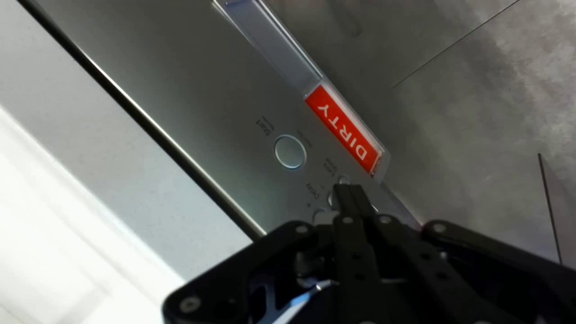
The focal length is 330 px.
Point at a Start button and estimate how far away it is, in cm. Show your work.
Position in the image: (290, 151)
Endpoints: (276, 138), (302, 164)
Size in the image = sqrt((302 - 276)^2 + (164 - 138)^2) = 37 px
True size: about 2.2 cm
Distance = focal length * true size / size in the image = 330 * 2.2 / 37 = 19.6 cm
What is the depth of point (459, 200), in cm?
96.9
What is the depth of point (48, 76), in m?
0.141
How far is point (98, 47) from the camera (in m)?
0.161
